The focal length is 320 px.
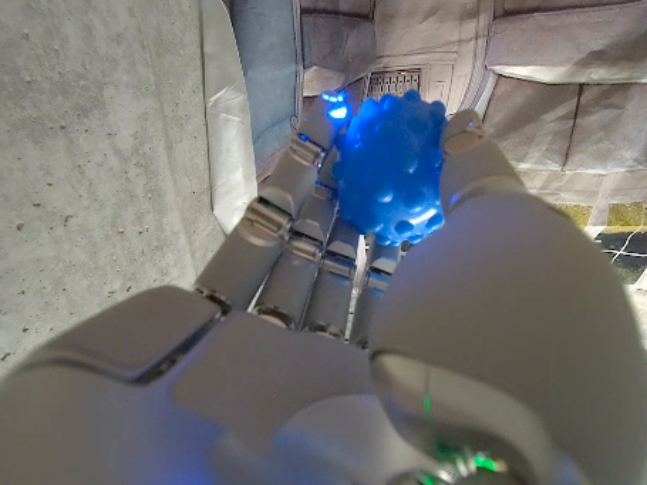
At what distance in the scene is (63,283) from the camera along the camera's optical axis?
0.459m

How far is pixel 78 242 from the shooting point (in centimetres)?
47.3

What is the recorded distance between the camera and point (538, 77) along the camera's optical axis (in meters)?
0.581

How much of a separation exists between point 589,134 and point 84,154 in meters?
0.831

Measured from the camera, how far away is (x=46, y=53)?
40.3 centimetres

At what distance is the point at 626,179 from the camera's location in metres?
0.594

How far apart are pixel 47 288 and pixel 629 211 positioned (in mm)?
999

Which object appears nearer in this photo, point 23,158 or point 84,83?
point 23,158

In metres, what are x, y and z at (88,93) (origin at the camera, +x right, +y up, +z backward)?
(-0.309, 0.182, -0.462)

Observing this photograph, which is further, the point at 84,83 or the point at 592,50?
the point at 592,50

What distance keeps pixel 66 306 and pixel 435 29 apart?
0.697m

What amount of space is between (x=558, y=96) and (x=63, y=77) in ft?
2.558

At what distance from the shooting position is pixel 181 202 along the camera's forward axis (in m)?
0.685

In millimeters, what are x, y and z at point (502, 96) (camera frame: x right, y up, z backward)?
(358, 268, -613)

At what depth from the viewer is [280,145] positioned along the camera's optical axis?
0.794 metres

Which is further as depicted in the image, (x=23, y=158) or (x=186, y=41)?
(x=186, y=41)

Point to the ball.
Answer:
(388, 167)

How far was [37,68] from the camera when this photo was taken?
39.7cm
